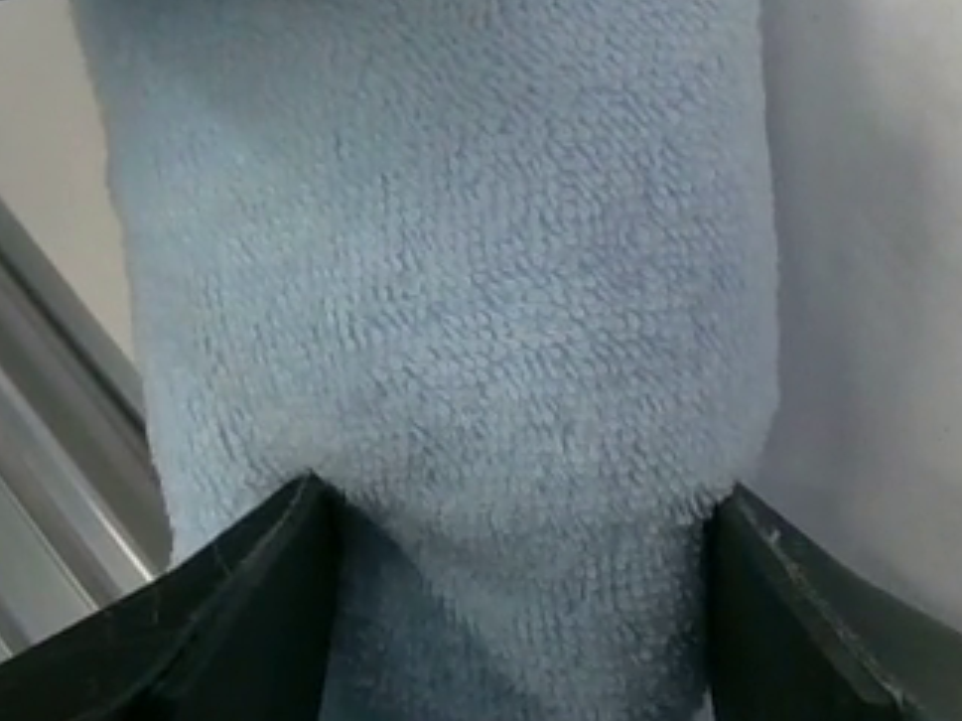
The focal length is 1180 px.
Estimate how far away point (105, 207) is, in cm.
22.8
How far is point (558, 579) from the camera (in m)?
0.128
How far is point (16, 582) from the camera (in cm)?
24.9
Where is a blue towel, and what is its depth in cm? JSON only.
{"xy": [439, 153], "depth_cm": 12.5}
